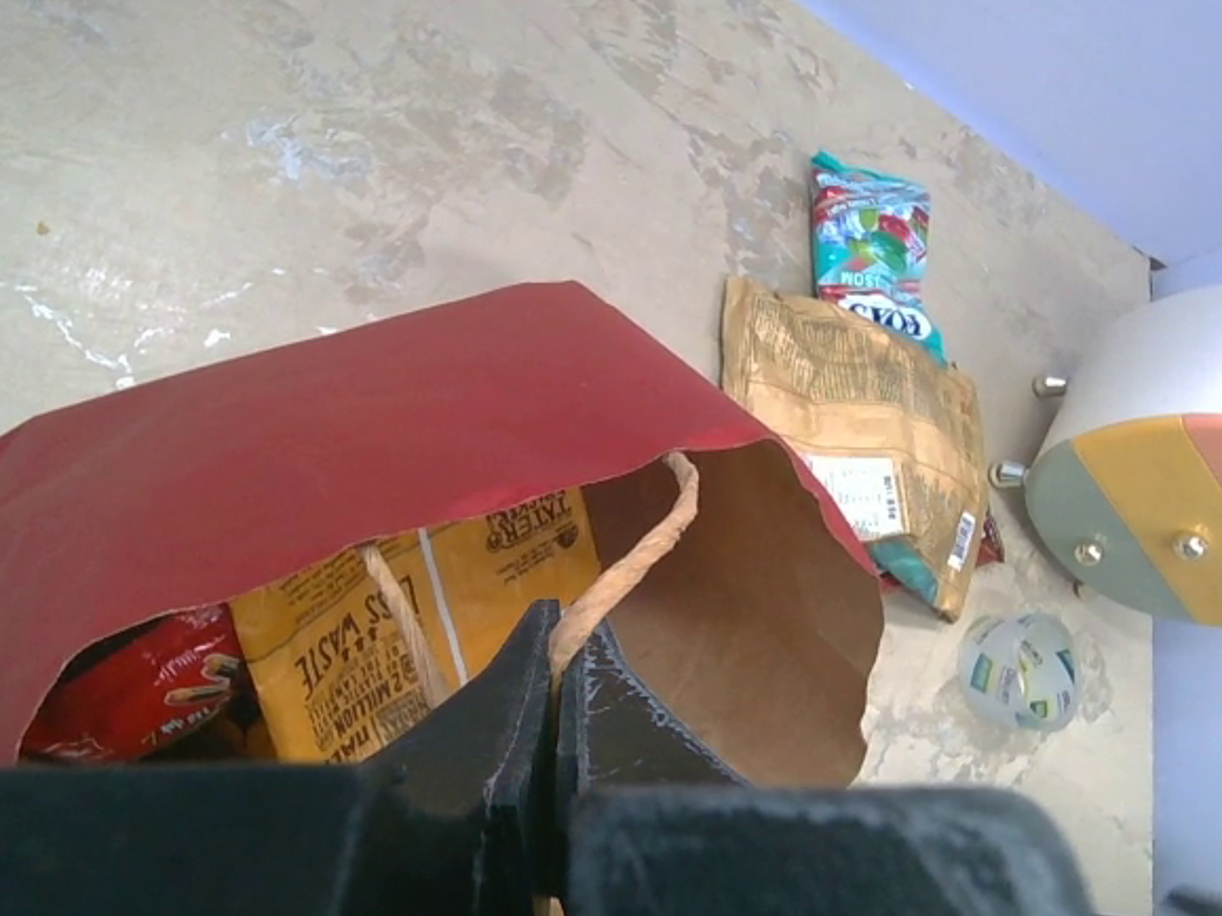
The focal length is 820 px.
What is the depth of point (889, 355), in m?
0.620
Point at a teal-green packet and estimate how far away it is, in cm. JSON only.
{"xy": [914, 570], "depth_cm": 58.3}
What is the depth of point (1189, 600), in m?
0.669
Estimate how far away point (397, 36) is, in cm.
50.7
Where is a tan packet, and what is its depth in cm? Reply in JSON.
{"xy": [866, 406], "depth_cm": 59.1}
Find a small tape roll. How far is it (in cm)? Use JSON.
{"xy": [1020, 668], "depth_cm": 65.3}
